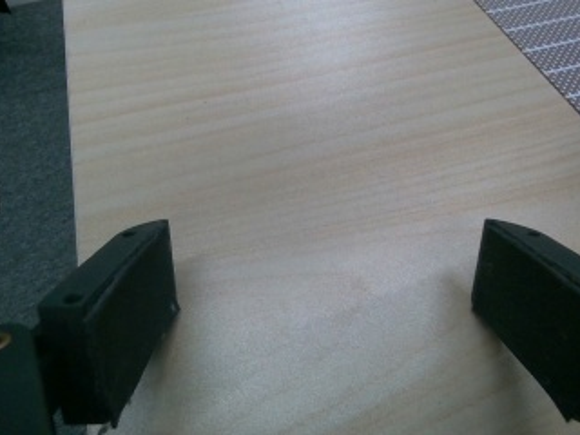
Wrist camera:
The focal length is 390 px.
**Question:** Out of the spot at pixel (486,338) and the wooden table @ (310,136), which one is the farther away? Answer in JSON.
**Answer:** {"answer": "wooden table @ (310,136)"}

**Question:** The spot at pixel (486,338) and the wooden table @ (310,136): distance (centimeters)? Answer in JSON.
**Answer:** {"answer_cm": 7.8}

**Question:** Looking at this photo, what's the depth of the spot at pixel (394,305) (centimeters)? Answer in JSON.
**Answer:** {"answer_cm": 10.3}

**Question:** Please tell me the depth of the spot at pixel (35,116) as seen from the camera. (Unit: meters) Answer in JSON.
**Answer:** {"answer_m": 1.033}

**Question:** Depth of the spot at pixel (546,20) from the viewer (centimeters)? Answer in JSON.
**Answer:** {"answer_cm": 16.3}

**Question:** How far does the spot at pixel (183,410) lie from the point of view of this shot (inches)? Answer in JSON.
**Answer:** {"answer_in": 3.6}

